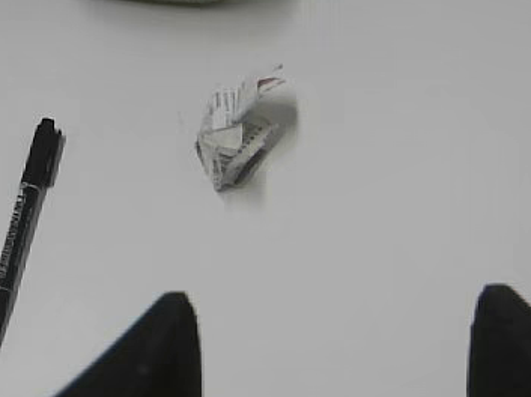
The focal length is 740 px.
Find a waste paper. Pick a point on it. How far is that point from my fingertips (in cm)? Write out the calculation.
Where the fingertips would meet: pixel (340, 346), depth: about 12.1 cm
Waste paper: pixel (235, 130), depth: about 42.6 cm
Forward = object depth - fingertip depth = 42.6 - 12.1 = 30.5 cm
Right of the fingertips: about -6.3 cm
Down from the fingertips: about -6.1 cm
Total distance = sqrt(forward^2 + right^2 + down^2) = sqrt(30.5^2 + (-6.3)^2 + (-6.1)^2) = 31.7 cm
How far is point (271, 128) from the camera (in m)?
0.436
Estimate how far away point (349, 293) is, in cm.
38.3
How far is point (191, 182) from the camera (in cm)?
41.7
